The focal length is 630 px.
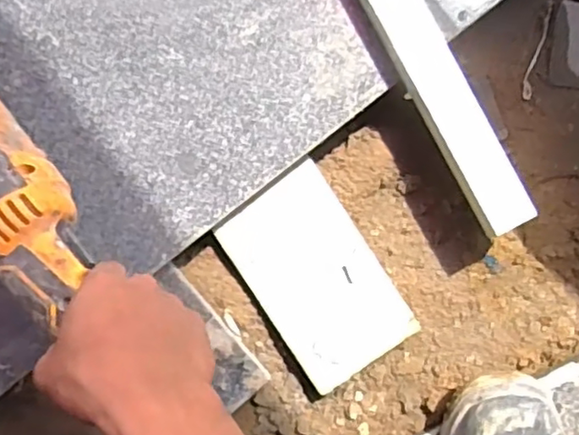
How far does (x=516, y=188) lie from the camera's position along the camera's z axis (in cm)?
49.4

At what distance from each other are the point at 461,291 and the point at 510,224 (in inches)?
3.43

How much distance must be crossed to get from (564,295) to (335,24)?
316 mm

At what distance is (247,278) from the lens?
1.745 feet

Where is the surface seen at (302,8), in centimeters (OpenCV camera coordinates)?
(1.1, -17.2, 52.1)

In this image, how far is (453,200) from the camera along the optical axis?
0.548 metres

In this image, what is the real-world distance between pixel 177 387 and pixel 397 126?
31.7 cm

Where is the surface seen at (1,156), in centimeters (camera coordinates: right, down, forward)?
(-17.8, -3.8, 41.4)

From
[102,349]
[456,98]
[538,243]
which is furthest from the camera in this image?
[538,243]

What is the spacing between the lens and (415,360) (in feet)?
1.793

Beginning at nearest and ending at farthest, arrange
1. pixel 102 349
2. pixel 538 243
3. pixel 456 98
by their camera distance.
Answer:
1. pixel 102 349
2. pixel 456 98
3. pixel 538 243

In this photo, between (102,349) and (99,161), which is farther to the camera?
(99,161)

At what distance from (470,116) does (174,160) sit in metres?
0.242

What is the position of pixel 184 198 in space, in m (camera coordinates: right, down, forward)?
(-0.083, -0.015, 0.514)

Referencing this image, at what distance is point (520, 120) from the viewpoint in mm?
560

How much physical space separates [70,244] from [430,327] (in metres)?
0.306

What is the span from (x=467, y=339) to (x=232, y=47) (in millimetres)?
322

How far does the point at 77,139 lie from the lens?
1.690 ft

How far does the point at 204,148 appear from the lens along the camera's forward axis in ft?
1.694

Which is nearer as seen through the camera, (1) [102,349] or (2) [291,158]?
(1) [102,349]

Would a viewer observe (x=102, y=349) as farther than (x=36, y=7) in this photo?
No

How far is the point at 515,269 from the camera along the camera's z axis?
0.552m

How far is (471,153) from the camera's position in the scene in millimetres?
502
